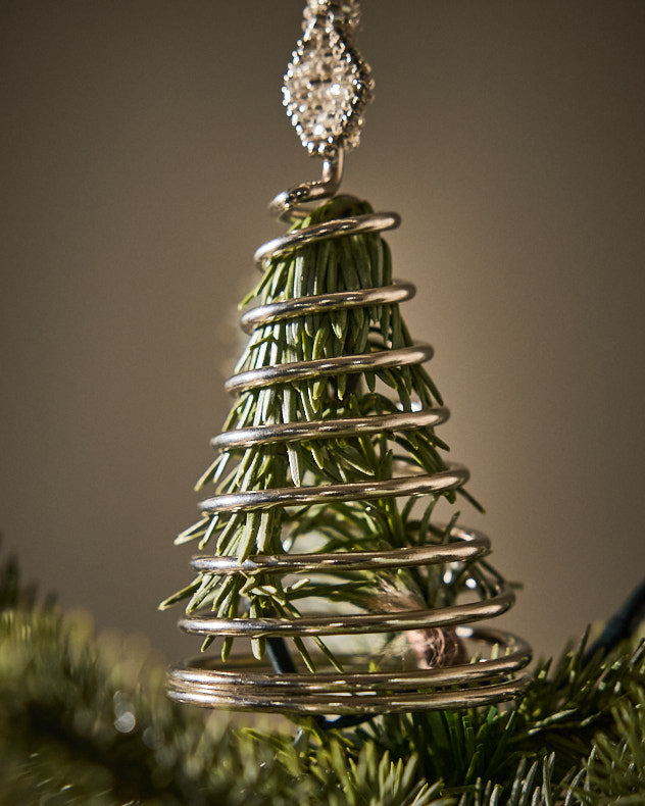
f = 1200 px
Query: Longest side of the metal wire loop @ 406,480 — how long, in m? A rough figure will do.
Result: I'd put the metal wire loop @ 406,480 at 0.08 m.
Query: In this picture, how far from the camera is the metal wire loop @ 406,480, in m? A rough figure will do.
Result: Approximately 0.17 m.
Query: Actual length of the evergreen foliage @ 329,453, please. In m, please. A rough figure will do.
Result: 0.07 m.
